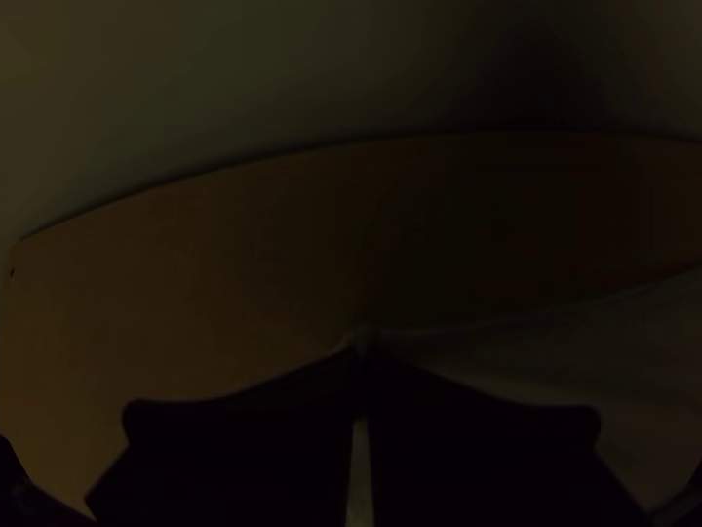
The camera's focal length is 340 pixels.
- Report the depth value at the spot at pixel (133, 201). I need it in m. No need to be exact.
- approximately 0.16 meters
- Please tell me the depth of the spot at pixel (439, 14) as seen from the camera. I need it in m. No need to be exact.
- approximately 0.12 meters
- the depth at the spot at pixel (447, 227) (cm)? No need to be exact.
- approximately 12 centimeters
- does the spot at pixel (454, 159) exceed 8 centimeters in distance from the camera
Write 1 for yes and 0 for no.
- 1
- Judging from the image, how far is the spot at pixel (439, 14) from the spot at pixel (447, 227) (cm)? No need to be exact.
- approximately 10 centimeters
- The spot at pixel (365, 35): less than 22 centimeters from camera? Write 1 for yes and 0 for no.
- 1
